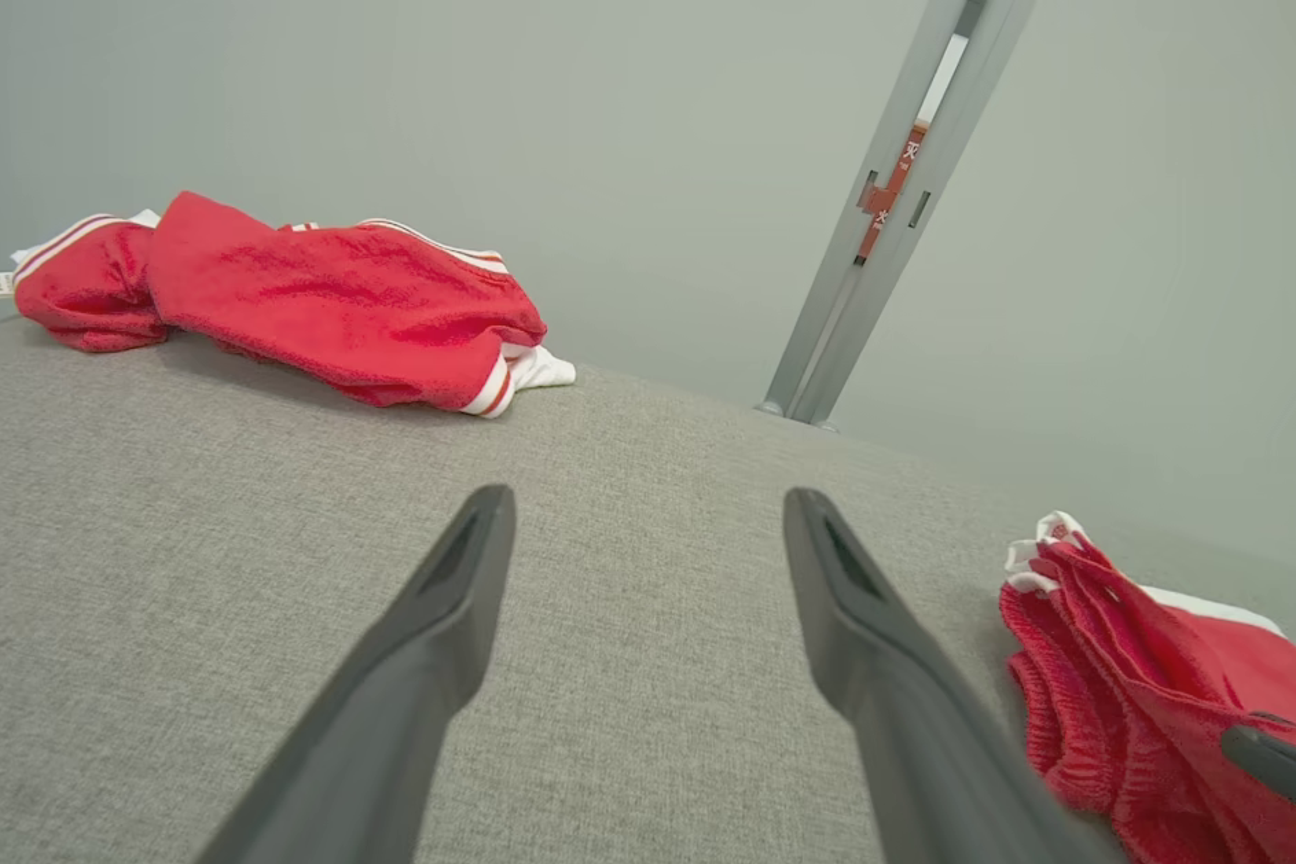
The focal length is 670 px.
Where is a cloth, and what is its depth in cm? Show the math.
Pixel: (392, 311)
Opposite edges: (35, 247), (540, 342)
Apparent size = √((540 − 35)² + (342 − 247)²) = 514 px
Real size ≈ 25.9 cm
Depth = focal length × real size ÷ apparent size = 670 × 25.9 ÷ 514 = 33.8 cm
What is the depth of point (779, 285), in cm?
70.8
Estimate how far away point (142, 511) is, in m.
0.242
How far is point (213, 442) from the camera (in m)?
0.281
